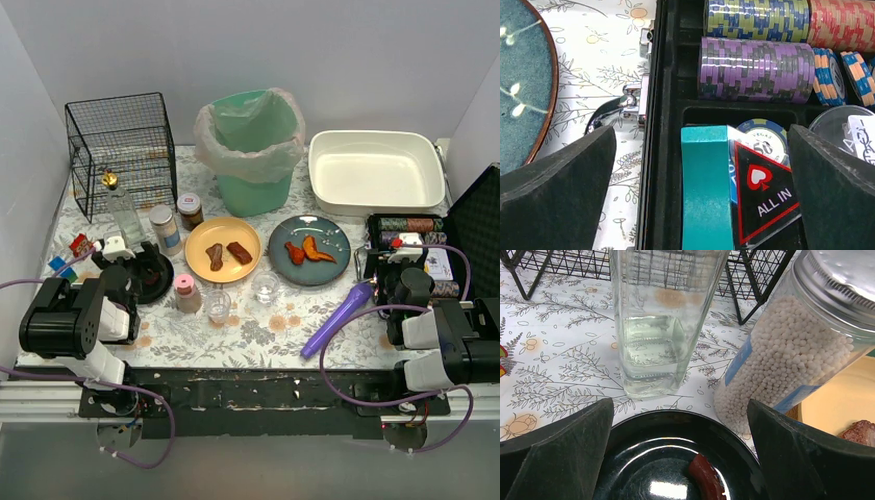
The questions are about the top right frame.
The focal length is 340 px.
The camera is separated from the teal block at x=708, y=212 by 17 cm.
